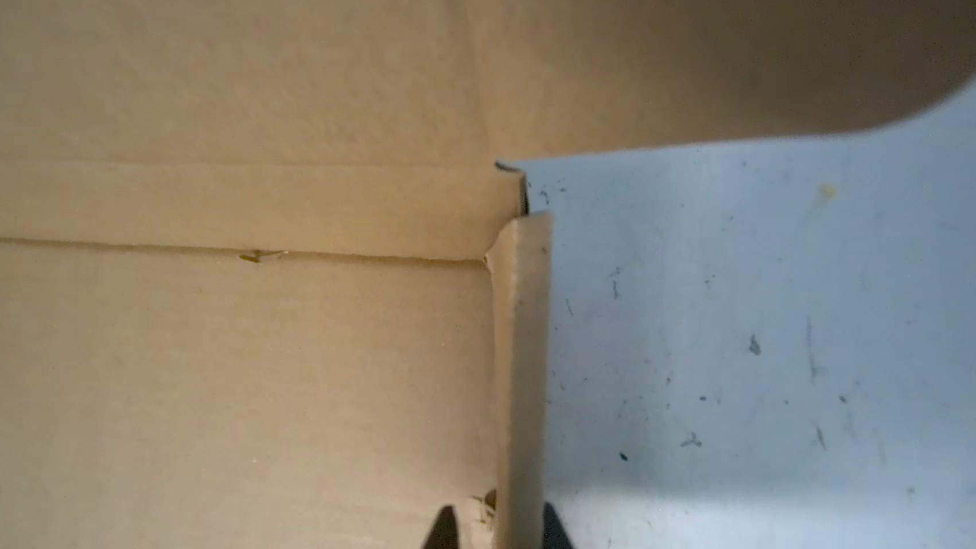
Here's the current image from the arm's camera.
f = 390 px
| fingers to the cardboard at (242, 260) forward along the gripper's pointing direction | 2.7 inches |
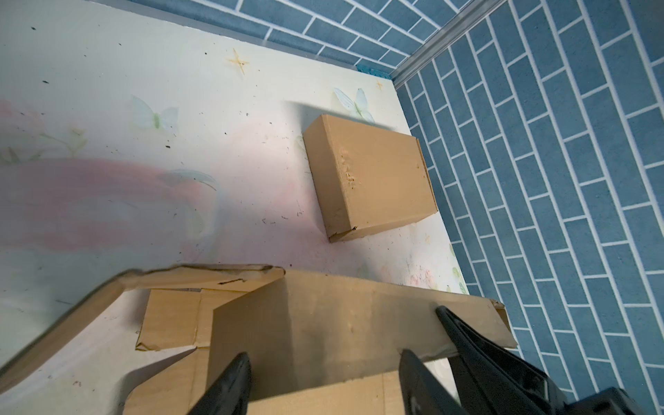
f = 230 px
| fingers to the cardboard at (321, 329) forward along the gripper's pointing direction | 0.4 inches |
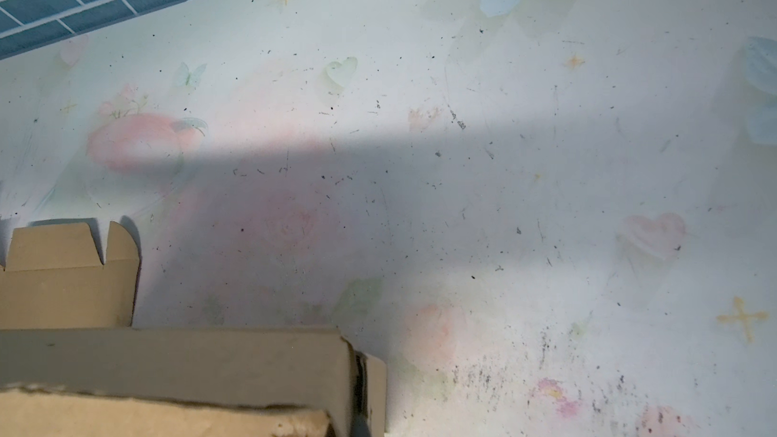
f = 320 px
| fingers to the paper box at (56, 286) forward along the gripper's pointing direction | 10.0 inches |
